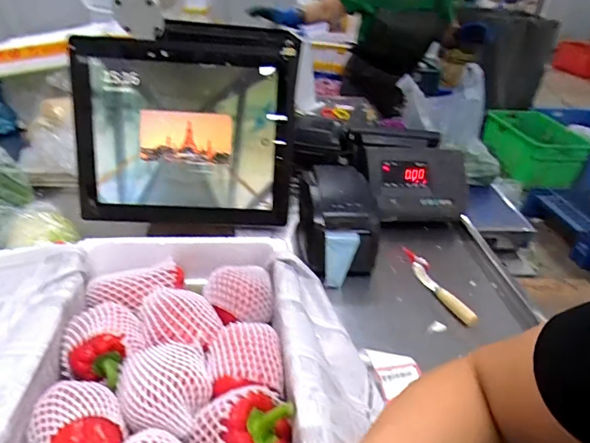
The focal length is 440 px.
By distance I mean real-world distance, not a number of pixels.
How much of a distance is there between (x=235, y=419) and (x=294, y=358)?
0.273 feet

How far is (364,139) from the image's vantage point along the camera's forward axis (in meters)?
1.18

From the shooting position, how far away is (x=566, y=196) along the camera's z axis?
8.109 ft

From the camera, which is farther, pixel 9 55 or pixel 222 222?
pixel 9 55

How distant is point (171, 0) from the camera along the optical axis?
3.552ft

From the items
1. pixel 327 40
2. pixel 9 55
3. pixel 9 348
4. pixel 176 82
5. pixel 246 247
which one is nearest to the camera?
pixel 9 348

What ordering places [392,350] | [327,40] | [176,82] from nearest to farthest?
[392,350] → [176,82] → [327,40]

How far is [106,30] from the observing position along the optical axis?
1337 millimetres

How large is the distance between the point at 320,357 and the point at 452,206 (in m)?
0.69

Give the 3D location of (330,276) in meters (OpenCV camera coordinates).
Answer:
(0.069, 0.106, 0.860)

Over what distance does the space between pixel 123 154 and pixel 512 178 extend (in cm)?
245.7

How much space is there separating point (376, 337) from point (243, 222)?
363mm

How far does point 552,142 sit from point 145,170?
2.48m

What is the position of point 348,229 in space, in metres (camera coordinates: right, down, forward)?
(0.103, 0.015, 0.858)

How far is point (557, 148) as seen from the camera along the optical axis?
8.088ft

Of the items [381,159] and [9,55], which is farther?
[9,55]

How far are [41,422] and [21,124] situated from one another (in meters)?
1.23

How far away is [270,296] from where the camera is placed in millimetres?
588

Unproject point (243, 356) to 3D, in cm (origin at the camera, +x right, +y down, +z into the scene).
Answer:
(-5.5, 14.4, 47.2)

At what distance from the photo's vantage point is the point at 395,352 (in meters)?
0.72

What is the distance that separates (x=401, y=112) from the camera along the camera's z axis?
73.28 inches

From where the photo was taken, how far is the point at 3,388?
39.3 cm

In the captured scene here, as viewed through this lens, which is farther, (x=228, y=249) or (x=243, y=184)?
(x=243, y=184)
